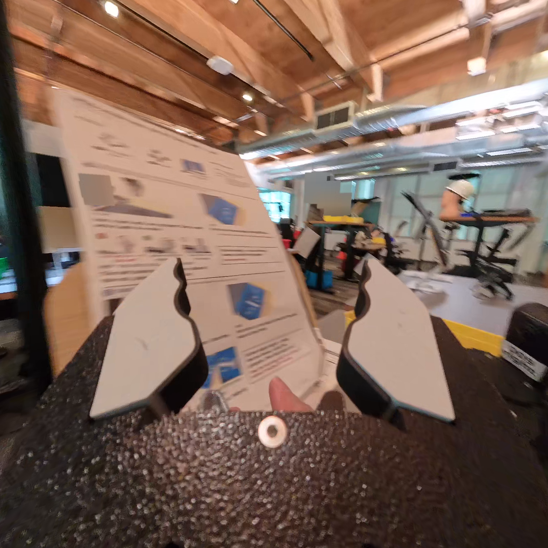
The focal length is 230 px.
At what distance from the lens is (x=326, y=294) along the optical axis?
11.611 ft

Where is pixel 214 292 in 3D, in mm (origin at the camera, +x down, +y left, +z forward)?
(24, 75, 291)

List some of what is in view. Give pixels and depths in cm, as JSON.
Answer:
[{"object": "printed instruction sheet", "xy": [177, 225], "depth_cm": 29.3}, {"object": "yellow bin", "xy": [471, 335], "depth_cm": 55.9}, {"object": "dark post", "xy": [17, 207], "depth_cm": 39.9}]

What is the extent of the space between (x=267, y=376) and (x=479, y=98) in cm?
418.6

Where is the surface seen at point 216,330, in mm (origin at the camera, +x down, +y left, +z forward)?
(68, 69, 275)

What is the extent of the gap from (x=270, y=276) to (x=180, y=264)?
256mm

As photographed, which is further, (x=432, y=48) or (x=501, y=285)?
(x=432, y=48)

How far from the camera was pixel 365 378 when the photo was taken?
0.065 metres

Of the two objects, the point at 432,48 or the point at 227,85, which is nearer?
the point at 432,48

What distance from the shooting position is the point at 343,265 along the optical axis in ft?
15.684

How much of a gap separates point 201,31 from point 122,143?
3.682 m

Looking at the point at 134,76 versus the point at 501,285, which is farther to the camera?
the point at 134,76

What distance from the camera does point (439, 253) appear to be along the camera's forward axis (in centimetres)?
114.9

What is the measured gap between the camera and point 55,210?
1082 mm

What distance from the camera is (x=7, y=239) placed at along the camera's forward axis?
0.401 m

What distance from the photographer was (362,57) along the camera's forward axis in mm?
3111

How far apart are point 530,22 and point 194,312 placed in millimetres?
4768

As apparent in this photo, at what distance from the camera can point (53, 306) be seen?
0.624ft
